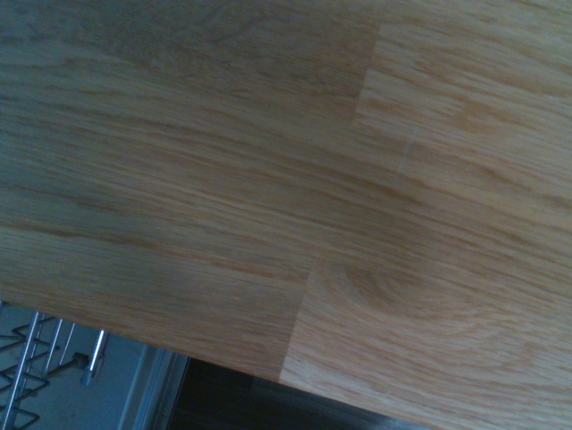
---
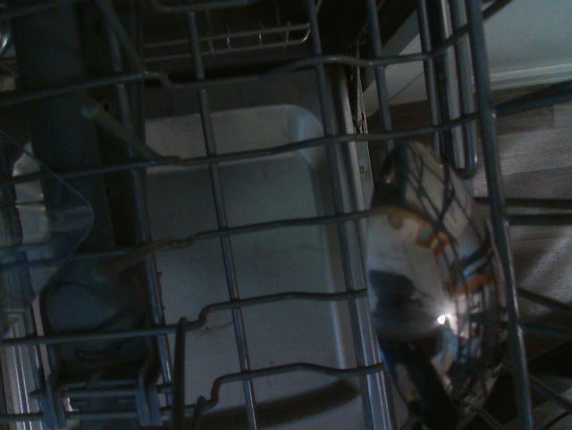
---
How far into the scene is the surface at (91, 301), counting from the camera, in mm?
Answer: 230
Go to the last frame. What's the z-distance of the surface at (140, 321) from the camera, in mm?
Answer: 236
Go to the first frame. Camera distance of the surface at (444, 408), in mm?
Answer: 222
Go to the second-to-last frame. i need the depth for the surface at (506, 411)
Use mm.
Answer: 221
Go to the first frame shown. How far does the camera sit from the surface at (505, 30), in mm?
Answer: 211
